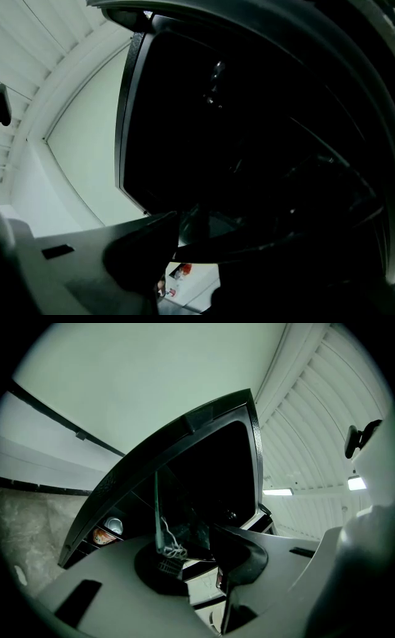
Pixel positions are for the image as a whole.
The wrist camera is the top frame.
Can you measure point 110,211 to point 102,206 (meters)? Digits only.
0.089
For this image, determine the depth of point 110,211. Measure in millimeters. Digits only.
822
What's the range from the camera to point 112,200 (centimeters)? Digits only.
81.4
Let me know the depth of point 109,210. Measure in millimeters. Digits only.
822
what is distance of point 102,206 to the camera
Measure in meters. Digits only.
0.828
